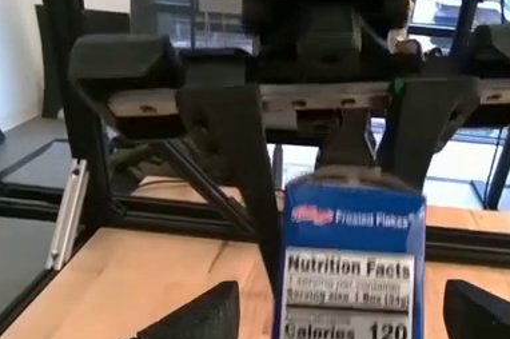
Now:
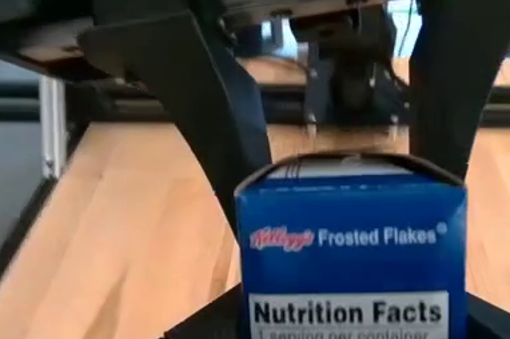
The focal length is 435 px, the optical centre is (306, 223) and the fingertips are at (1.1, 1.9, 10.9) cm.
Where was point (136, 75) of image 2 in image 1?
[207, 123]
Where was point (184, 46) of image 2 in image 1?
[245, 109]
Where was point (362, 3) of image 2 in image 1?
[351, 104]
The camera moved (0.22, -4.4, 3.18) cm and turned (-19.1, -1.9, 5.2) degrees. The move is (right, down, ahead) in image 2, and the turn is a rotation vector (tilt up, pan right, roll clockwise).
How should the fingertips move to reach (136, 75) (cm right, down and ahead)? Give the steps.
Match in image 1: (207, 123)
Lens distortion: small
Corrected for the turn = (207, 123) rotated by (19.1, 1.9, -5.2) degrees = (192, -37)
Disparity in y = -37 - 75 = -112 px
Pixels from centre = -37 - 223 = -260 px
Depth = (focal length · move down - pixels from centre · move ahead) / disparity = (435 · (-4.4) - (-260) · 3.18) / (-112) = (-1914 - (-826.8)) / (-112) = -1087.2 / (-112) = 9.7 cm
Right of the camera = (x - centre x) · depth / focal length = (136 - 306) · 9.7 / 435 = -3.8 cm
Down from the camera = (y - centre y) · depth / focal length = (75 - 223) · 9.7 / 435 = -3.3 cm
From the fingertips = (right, down, depth) - fingertips = (-3.8, -3.3, 9.7) - (1.1, 1.9, 10.9) = (-4.9, -5.2, -1.2) cm
Between the fingers? no
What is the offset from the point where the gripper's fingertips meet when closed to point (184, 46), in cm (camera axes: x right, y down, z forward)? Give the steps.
Match in image 1: (245, 109)
Lens distortion: small
Corrected for the turn = (245, 109) rotated by (19.1, 1.9, -5.2) degrees = (232, -60)
Disparity in y = -60 - 46 = -106 px
Pixels from centre = -60 - 223 = -283 px
Depth = (focal length · move down - pixels from centre · move ahead) / disparity = (435 · (-4.4) - (-283) · 3.18) / (-106) = (-1914 - (-899.94)) / (-106) = -1014.06 / (-106) = 9.6 cm
Right of the camera = (x - centre x) · depth / focal length = (184 - 306) · 9.6 / 435 = -2.7 cm
Down from the camera = (y - centre y) · depth / focal length = (46 - 223) · 9.6 / 435 = -3.9 cm
From the fingertips = (right, down, depth) - fingertips = (-2.7, -3.9, 9.6) - (1.1, 1.9, 10.9) = (-3.8, -5.8, -1.3) cm
Between the fingers? no
